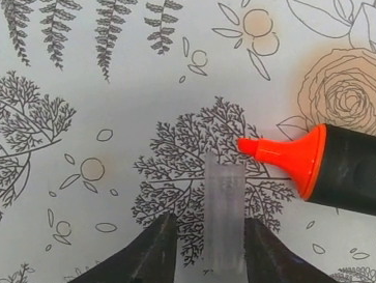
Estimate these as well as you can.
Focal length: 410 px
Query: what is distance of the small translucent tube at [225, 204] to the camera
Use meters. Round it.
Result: 0.15 m
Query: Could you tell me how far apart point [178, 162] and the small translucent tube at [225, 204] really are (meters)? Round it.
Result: 0.02 m
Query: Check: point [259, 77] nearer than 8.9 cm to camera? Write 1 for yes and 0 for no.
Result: 0
